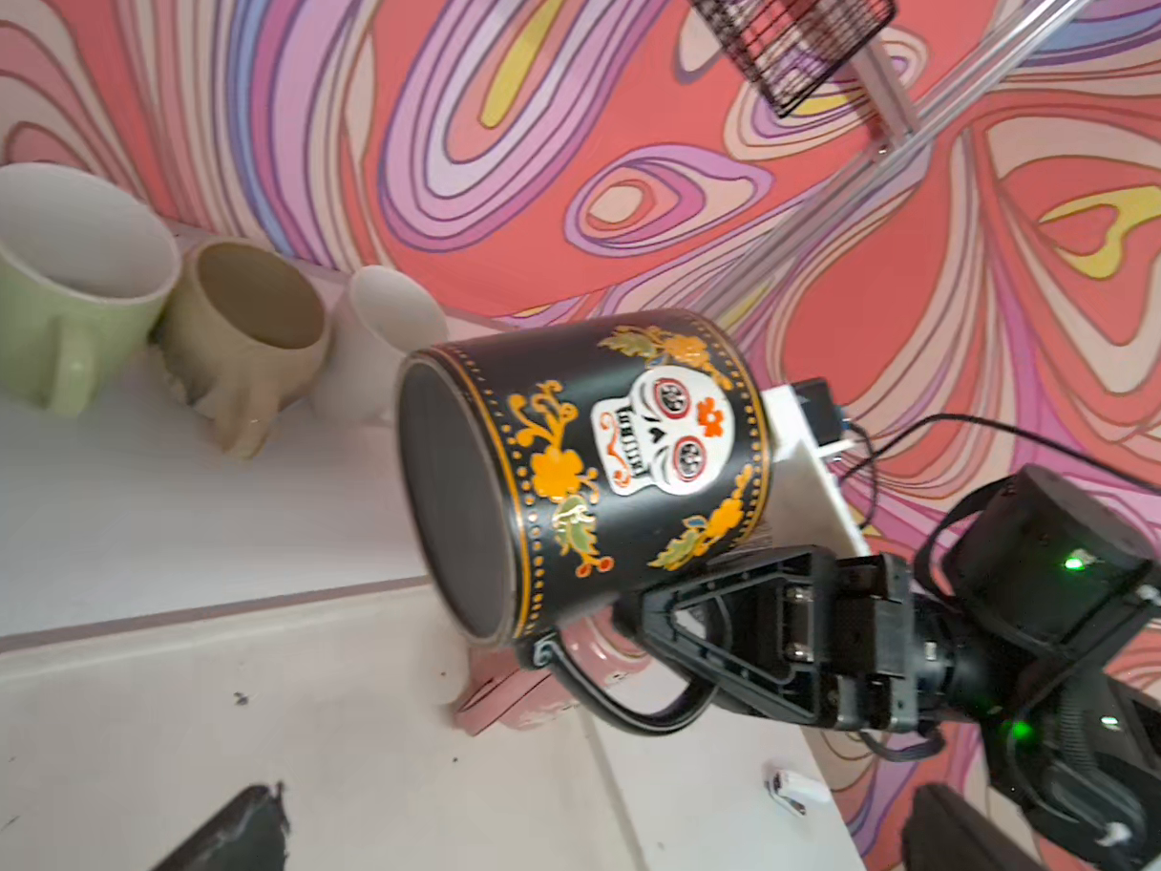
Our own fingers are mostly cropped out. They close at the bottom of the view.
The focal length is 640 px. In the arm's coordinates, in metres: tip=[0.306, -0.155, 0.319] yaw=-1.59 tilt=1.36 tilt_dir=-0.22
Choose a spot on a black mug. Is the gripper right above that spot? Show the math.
Black mug: at (585, 445)
Going straight down, the gripper lands: below the picture
Gap right in the picture ≈ 0.021 m
Gap up in the picture ≈ 0.114 m
Picture right, in the arm's axes = (cos(yaw), sin(yaw)) = (cos(-1.59), sin(-1.59)) = (-0.019, -1.000)
Picture up, in the arm's axes = (-sin(yaw), cos(yaw)) = (1.000, -0.019)
Move = gap right * picture right + gap up * picture up = 0.021 * (-0.019, -1.000) + 0.114 * (1.000, -0.019) = (0.114, -0.023) m
Target = tip + move = (0.306, -0.155) + (0.114, -0.023) = (0.420, -0.178) m
Distance to move = sqrt(0.114^2 + (-0.023)^2) = 0.116 m
Lined up (within 0.02 m)? 0.116 >= 0.02, so no
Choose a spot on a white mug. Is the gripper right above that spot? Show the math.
White mug: at (375, 346)
Going straight down, the gripper lands: below the picture
Gap right in the picture ≈ -0.007 m
Gap up in the picture ≈ 0.336 m
Picture right, in the arm's axes = (cos(yaw), sin(yaw)) = (cos(-1.59), sin(-1.59)) = (-0.019, -1.000)
Picture up, in the arm's axes = (-sin(yaw), cos(yaw)) = (1.000, -0.019)
Move = gap right * picture right + gap up * picture up = -0.007 * (-0.019, -1.000) + 0.336 * (1.000, -0.019) = (0.336, 0.001) m
Target = tip + move = (0.306, -0.155) + (0.336, 0.001) = (0.642, -0.154) m
Distance to move = sqrt(0.336^2 + 0.001^2) = 0.336 m
Lined up (within 0.02 m)? 0.336 >= 0.02, so no
